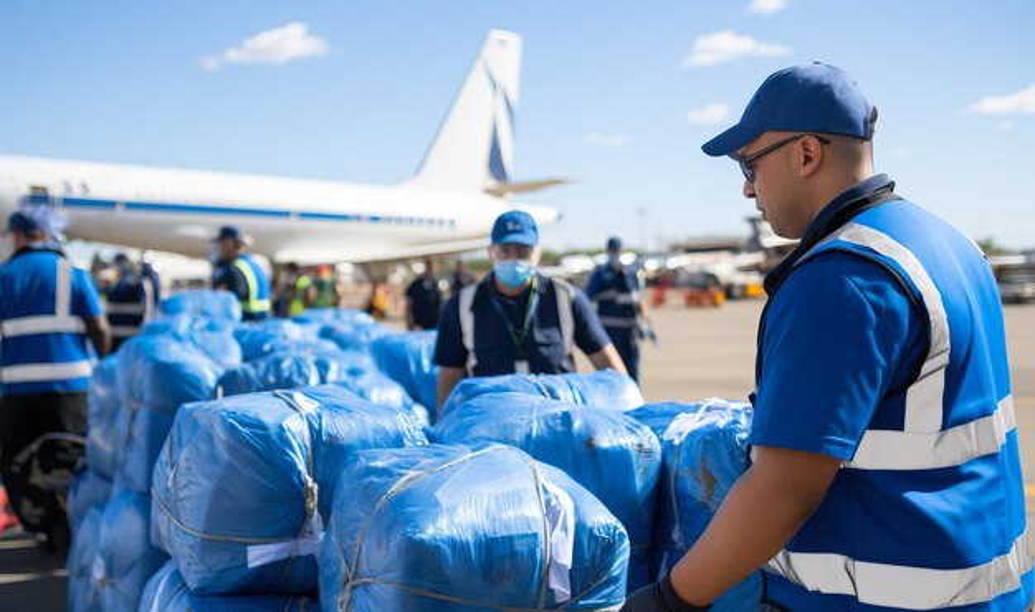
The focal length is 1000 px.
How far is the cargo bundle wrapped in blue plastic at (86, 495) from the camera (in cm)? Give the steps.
Edges: (100, 475), (70, 529)
Actual size ≈ 33.3 cm
Size in pixels = √((100 − 70)² + (529 − 475)²) = 62 px
Distance = focal length × actual size / size in pixels = 1000 × 33.3 / 62 = 537.1 cm
